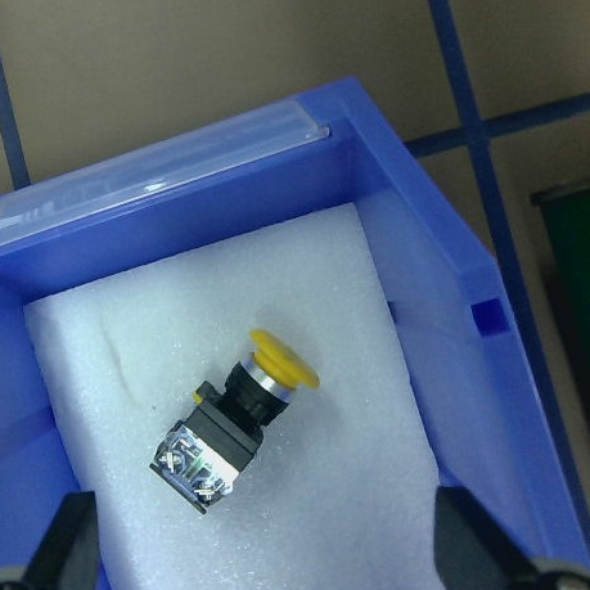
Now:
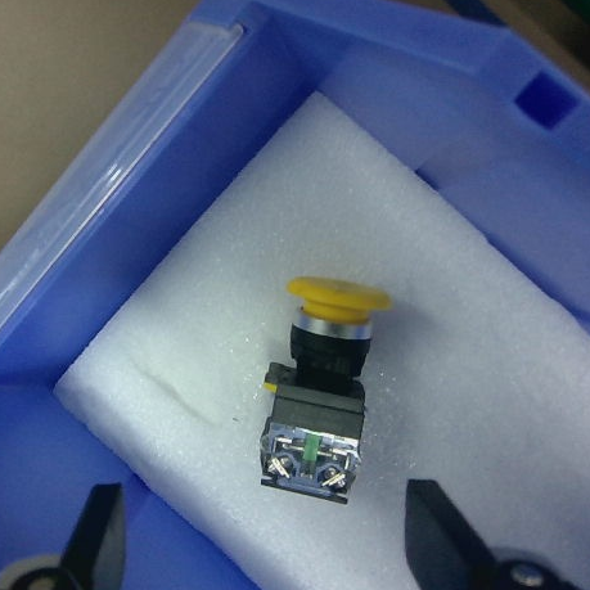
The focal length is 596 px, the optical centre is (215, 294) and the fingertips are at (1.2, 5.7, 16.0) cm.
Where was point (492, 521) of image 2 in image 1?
[302, 585]
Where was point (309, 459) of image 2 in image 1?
[194, 467]
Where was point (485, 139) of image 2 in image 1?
[443, 314]
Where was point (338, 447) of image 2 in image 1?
[221, 470]
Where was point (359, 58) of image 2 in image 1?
[393, 202]
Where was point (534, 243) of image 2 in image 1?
[439, 401]
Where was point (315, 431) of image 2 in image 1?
[211, 448]
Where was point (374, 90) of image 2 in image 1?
[392, 229]
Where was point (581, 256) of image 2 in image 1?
[464, 429]
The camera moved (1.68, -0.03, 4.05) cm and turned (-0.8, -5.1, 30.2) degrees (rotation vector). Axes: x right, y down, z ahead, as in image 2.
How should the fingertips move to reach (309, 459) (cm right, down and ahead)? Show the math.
Match in image 1: (194, 467)
Lens distortion: small
Corrected for the turn = (194, 467) rotated by (0.8, 5.1, -30.2) degrees = (333, 433)
Disparity in y = 433 - 459 = -26 px
Pixels from centre = 433 - 294 = 139 px
Depth = (focal length * move down - pixels from centre * move ahead) / disparity = (596 * (-0.03) - 139 * 4.05) / (-26) = (-17.88 - 562.95) / (-26) = -580.83 / (-26) = 22.3 cm
Right of the camera = (x - centre x) * depth / focal length = (309 - 215) * 22.3 / 596 = 3.5 cm
Down from the camera = (y - centre y) * depth / focal length = (459 - 294) * 22.3 / 596 = 6.2 cm
Offset = (right, down, depth) - fingertips = (3.5, 6.2, 22.3) - (1.2, 5.7, 16.0) = (2.3, 0.5, 6.3) cm
Between the fingers? no
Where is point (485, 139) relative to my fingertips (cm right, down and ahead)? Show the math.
Match in image 1: (443, 314)
Lens distortion: small
Corrected for the turn = (443, 314) rotated by (0.8, 5.1, -30.2) degrees = (480, 171)
Disparity in y = 171 - 139 = 32 px
Pixels from centre = 171 - 294 = -123 px
Depth = (focal length * move down - pixels from centre * move ahead) / disparity = (596 * (-0.03) - (-123) * 4.05) / 32 = (-17.88 - (-498.15)) / 32 = 480.27 / 32 = 15.0 cm
Right of the camera = (x - centre x) * depth / focal length = (485 - 215) * 15.0 / 596 = 6.8 cm
Down from the camera = (y - centre y) * depth / focal length = (139 - 294) * 15.0 / 596 = -3.9 cm
Offset = (right, down, depth) - fingertips = (6.8, -3.9, 15.0) - (1.2, 5.7, 16.0) = (5.6, -9.6, -1.0) cm
Between the fingers? no
